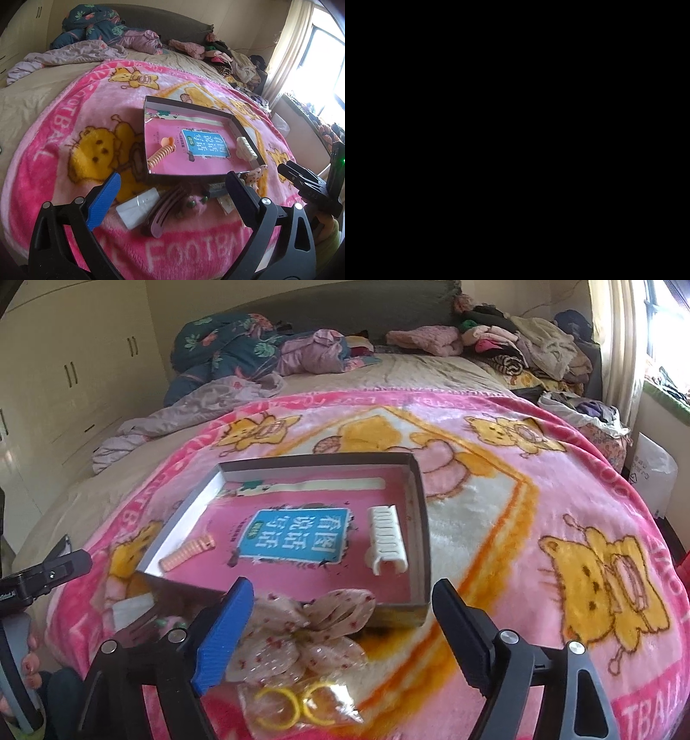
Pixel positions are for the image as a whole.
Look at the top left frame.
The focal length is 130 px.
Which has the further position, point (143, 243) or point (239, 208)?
point (143, 243)

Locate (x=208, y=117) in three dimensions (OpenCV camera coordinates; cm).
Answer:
(11.7, -7.3, 41.3)

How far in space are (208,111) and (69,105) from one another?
40.9 cm

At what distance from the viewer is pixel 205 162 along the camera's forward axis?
280mm

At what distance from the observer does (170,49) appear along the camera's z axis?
147.9cm

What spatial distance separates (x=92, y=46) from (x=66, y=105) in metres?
0.67

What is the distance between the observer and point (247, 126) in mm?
500

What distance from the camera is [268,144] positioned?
464 millimetres

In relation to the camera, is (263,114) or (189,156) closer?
(189,156)

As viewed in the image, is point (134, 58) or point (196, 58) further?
point (196, 58)

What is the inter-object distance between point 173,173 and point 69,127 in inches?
9.98

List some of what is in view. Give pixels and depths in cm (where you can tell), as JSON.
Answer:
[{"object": "dark comb clip", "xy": [160, 213], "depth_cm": 17.0}, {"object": "white packet", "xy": [137, 204], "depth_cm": 17.0}, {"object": "pink flower clip", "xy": [195, 204], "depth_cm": 18.3}, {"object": "shallow box", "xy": [185, 174]}, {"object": "orange spiral hair clip", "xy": [160, 154], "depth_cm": 24.0}, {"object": "pink cartoon blanket", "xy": [64, 129], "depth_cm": 22.8}]

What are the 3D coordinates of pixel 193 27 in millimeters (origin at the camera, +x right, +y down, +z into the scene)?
(320, -1675, 1449)

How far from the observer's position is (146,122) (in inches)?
12.18

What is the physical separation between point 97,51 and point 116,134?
2.370ft

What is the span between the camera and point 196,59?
1414mm

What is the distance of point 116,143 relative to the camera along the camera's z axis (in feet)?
0.79

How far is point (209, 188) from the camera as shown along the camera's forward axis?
209 mm
